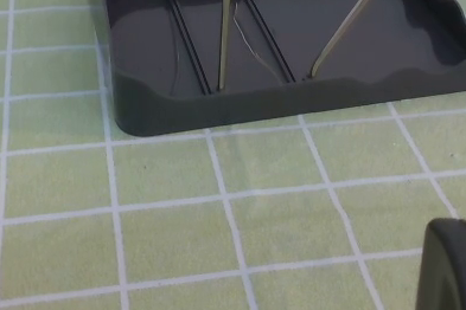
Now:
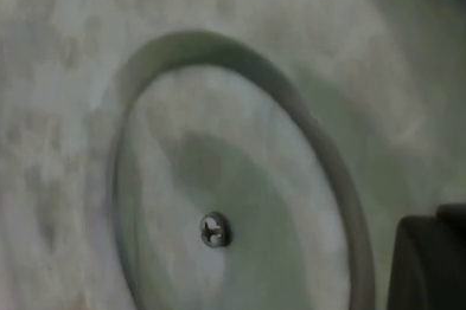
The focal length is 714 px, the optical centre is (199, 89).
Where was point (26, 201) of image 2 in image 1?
out of view
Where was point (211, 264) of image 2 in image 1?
out of view
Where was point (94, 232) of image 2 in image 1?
out of view
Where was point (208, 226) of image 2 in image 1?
out of view
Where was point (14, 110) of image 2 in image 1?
out of view
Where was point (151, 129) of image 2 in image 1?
out of view
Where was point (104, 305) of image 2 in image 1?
out of view
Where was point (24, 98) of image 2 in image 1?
out of view
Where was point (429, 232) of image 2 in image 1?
on the gripper
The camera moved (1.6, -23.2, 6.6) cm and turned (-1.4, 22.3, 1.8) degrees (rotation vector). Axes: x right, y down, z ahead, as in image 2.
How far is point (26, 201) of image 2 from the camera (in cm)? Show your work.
Same point in image 1: out of view, so can't triangulate
Depth ~ 22.6 cm
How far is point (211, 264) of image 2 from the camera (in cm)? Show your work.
Same point in image 1: out of view, so can't triangulate
Depth ~ 18.4 cm
